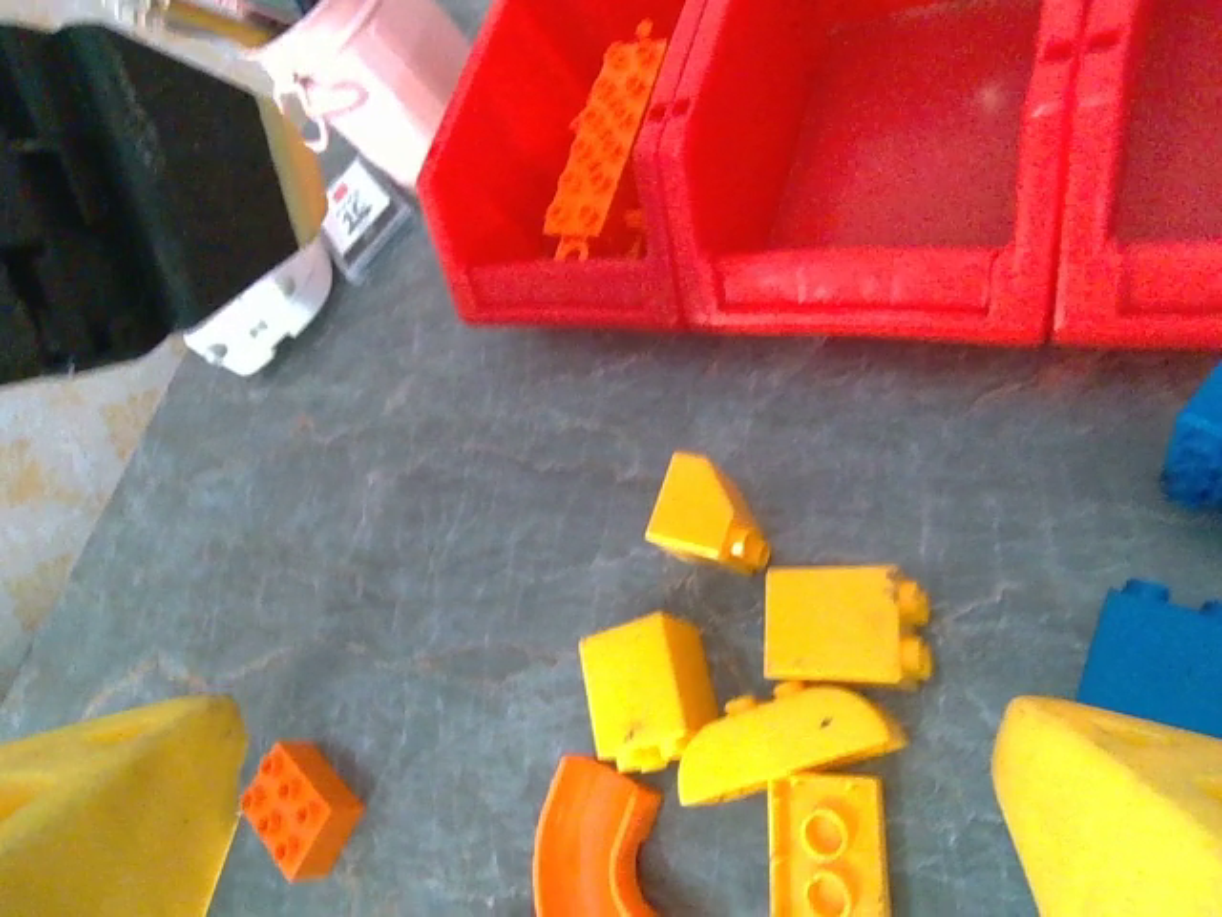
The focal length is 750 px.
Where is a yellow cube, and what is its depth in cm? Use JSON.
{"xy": [652, 696], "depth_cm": 23.4}
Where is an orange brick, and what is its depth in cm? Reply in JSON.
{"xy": [298, 807], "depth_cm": 30.4}
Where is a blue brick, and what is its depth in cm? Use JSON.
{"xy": [1156, 650], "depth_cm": 17.5}
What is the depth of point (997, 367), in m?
0.25
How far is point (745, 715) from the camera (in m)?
0.22
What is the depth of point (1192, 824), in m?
0.06
